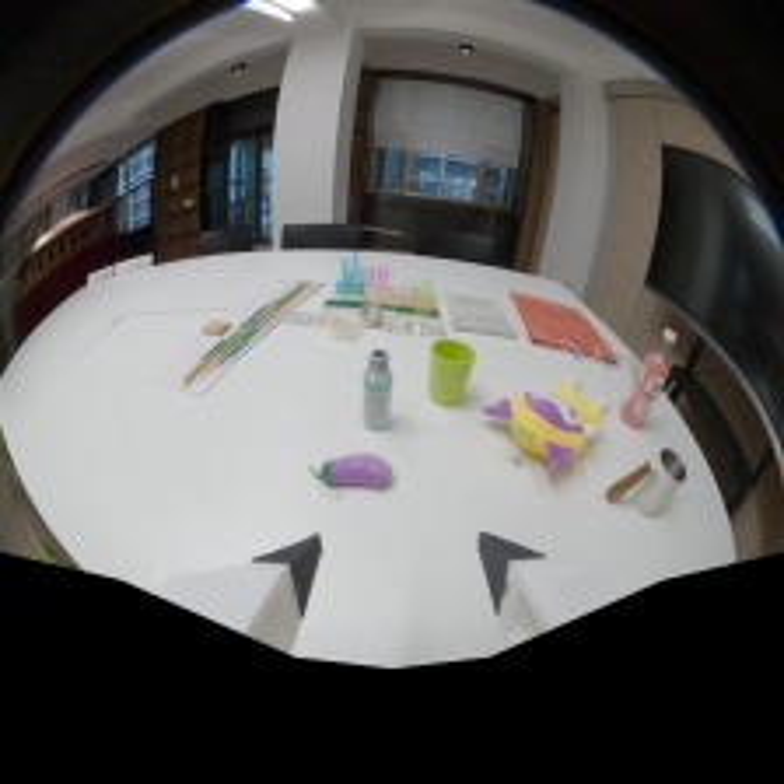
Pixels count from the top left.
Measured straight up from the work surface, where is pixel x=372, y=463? 31 millimeters
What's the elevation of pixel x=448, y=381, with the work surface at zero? 53 millimeters
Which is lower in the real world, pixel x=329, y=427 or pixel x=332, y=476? pixel x=329, y=427
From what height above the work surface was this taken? 325 millimeters
